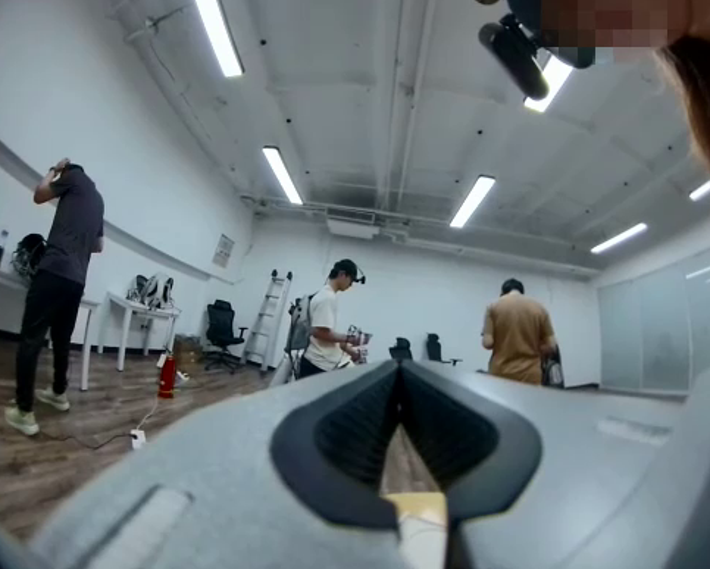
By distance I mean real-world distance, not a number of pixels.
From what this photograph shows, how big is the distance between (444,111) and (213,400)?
375.0 centimetres

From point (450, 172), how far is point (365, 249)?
190.0cm

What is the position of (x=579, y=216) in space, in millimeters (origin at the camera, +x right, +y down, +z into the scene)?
(4176, -1143, 2758)

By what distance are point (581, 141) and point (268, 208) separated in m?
4.89

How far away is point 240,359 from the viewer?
10.913 feet

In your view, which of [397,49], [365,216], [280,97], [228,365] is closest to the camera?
[397,49]

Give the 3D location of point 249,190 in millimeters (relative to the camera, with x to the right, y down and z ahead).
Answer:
(-1772, -1483, 3308)

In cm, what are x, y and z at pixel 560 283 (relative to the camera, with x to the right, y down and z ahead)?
(420.2, 10.9, 344.4)

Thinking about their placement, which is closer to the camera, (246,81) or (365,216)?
(246,81)

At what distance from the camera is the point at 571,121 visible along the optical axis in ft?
4.37

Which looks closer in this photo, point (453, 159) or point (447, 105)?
point (447, 105)

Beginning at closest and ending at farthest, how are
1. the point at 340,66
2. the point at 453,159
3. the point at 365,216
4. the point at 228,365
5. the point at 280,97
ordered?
the point at 340,66
the point at 280,97
the point at 453,159
the point at 228,365
the point at 365,216

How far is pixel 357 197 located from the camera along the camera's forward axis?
3.64 meters

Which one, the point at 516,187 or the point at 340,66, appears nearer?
the point at 340,66

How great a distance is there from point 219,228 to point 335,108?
2.51m

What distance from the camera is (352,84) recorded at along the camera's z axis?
5.446 feet

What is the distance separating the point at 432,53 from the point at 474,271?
3360mm

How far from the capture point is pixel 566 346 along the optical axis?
124.83 inches

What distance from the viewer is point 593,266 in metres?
3.10

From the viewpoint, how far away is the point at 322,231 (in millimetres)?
3976

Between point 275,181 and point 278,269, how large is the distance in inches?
59.28

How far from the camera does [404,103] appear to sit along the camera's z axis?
178.2 cm

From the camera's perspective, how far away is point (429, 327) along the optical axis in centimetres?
349.4
